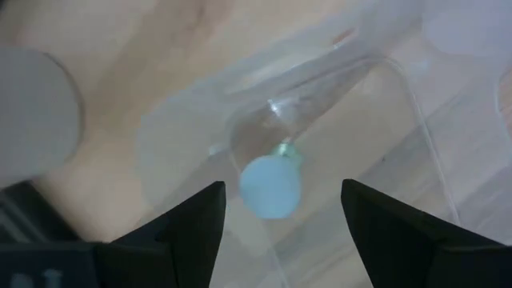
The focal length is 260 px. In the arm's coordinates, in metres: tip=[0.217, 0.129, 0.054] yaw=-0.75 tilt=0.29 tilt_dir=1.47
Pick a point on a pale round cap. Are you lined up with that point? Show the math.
Pale round cap: pixel (270, 190)
Spot straight below the gripper: (282, 191)
Error right in the picture ~ -0.004 m
Error up in the picture ~ 0.002 m
Picture right, in the arm's axes = (cos(yaw), sin(yaw)) = (cos(-0.75), sin(-0.75)) = (0.732, -0.682)
Picture up, in the arm's axes = (-sin(yaw), cos(yaw)) = (0.682, 0.732)
Move = error right * picture right + error up * picture up = -0.004 * (0.732, -0.682) + 0.002 * (0.682, 0.732) = (-0.002, 0.004) m
Goal = tip + move = (0.217, 0.129) + (-0.002, 0.004) = (0.215, 0.133) m
Distance to move = sqrt((-0.002)**2 + 0.004**2) = 0.004 m
Lined up (within 0.02 m)? 0.004 < 0.02, so yes
